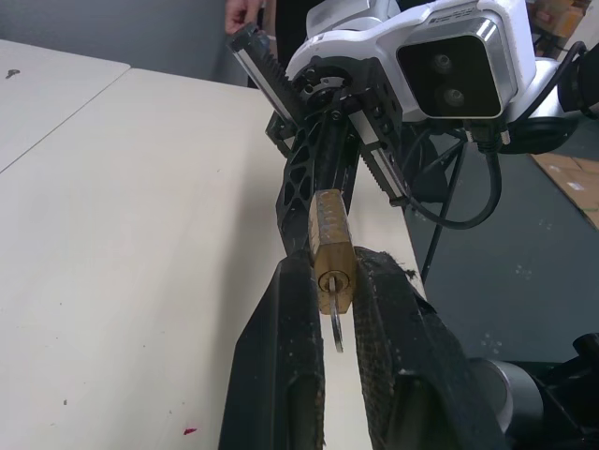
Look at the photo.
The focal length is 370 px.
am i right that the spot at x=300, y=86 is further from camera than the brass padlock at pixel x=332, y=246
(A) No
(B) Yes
B
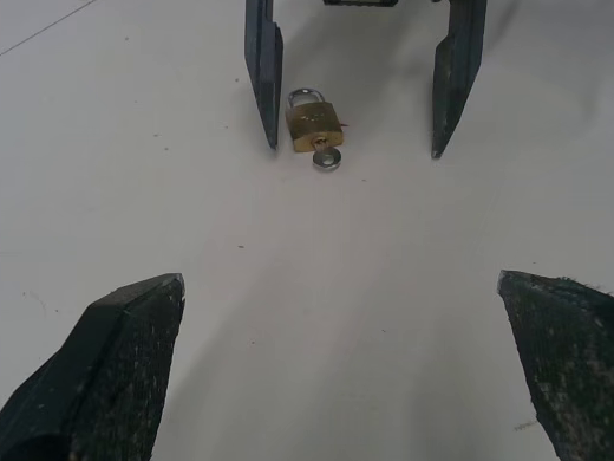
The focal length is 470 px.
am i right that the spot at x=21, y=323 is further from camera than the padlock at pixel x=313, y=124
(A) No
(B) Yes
A
